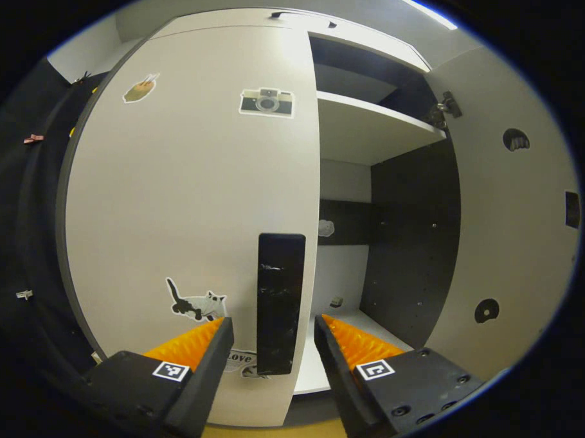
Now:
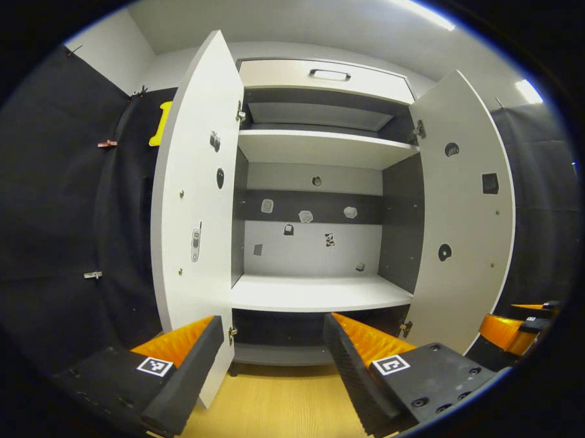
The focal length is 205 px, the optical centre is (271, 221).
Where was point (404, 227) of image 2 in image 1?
[405, 250]
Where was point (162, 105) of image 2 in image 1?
[94, 90]
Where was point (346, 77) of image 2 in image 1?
[330, 25]
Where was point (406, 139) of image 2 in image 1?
[424, 118]
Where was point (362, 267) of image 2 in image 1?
[338, 302]
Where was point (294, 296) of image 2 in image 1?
hidden
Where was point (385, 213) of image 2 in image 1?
[375, 229]
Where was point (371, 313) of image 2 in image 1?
hidden
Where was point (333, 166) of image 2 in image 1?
hidden
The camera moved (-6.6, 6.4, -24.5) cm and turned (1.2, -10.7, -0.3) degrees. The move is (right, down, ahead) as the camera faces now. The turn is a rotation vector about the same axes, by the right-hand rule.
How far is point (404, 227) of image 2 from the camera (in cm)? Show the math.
Match in image 1: (405, 250)
Lens distortion: too large to triangulate
Depth ≈ 52.6 cm
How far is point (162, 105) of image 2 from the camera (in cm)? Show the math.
Match in image 1: (94, 90)
Lens distortion: too large to triangulate
Depth ≈ 81.5 cm
